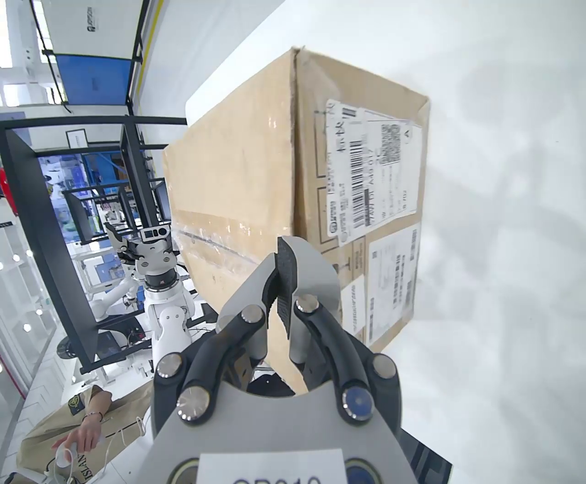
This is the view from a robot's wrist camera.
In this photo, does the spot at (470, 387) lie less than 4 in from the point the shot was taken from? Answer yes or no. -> No
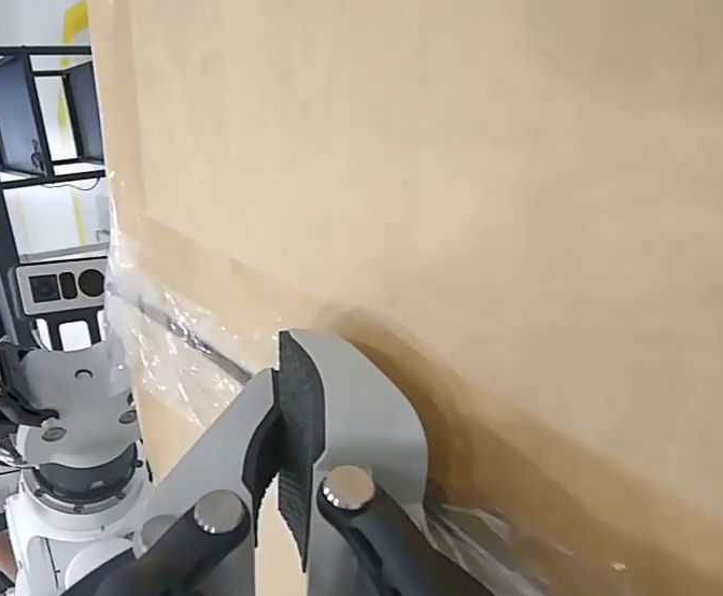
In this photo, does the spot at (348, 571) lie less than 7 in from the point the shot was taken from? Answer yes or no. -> Yes
